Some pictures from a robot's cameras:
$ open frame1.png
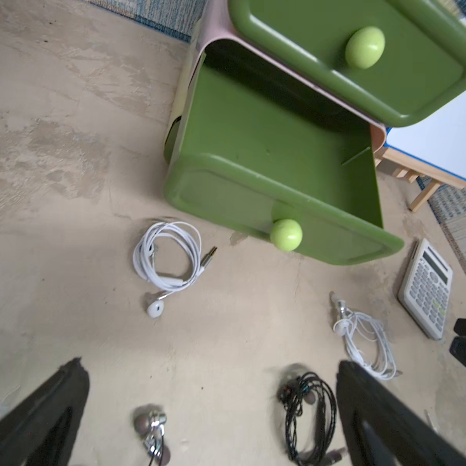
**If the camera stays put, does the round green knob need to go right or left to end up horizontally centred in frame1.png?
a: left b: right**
a

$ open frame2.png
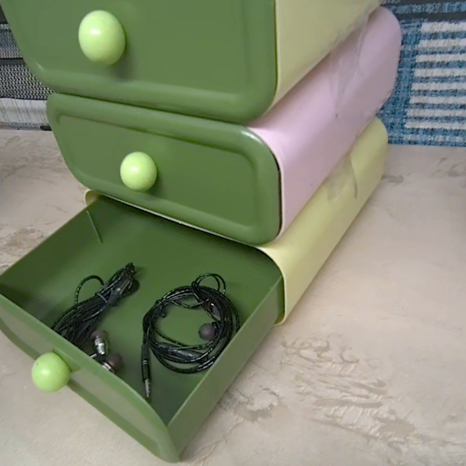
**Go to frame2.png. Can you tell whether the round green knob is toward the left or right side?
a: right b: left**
b

